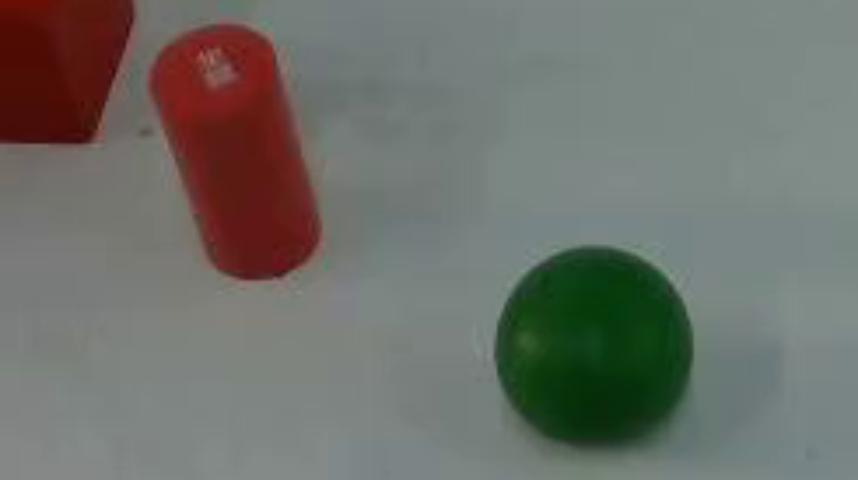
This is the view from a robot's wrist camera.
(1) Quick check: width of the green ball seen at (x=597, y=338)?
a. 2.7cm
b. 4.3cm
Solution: b. 4.3cm
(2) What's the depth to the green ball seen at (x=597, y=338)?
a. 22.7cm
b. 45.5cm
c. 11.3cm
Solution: b. 45.5cm
